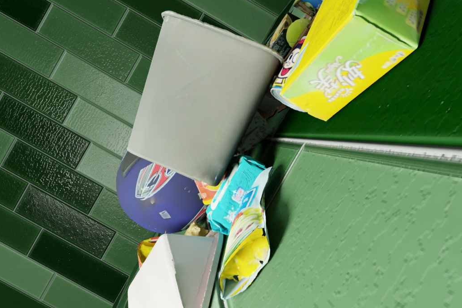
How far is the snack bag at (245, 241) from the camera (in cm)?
52.2
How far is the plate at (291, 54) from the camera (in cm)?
105.5
